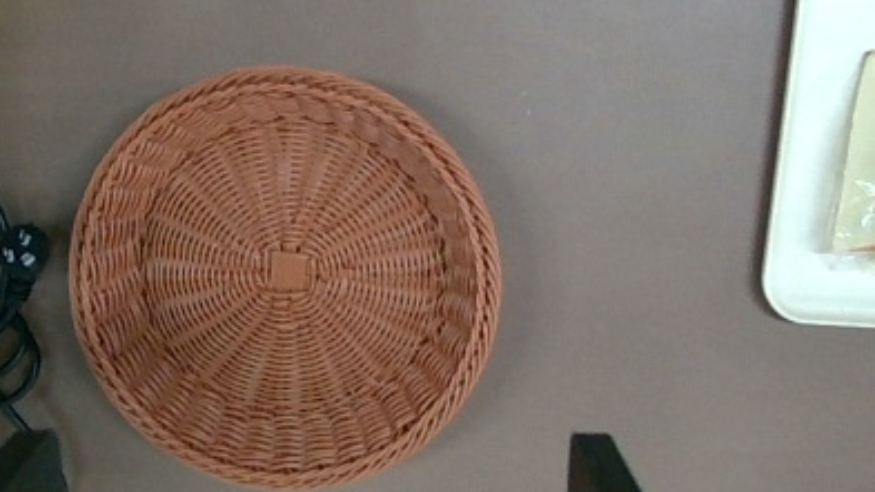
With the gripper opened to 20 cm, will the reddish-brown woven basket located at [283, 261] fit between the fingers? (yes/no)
No.
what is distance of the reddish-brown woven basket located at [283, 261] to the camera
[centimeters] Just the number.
61.8
